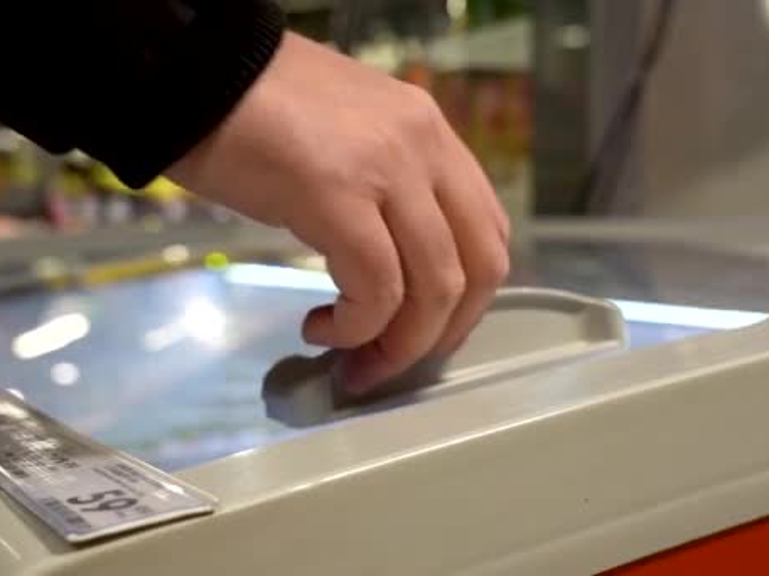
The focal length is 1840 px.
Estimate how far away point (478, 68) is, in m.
1.34
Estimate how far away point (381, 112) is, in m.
0.61
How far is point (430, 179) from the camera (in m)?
0.63
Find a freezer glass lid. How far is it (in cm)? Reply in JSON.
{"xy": [252, 317], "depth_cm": 94.0}
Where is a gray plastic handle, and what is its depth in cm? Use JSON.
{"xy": [476, 362], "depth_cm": 69.9}
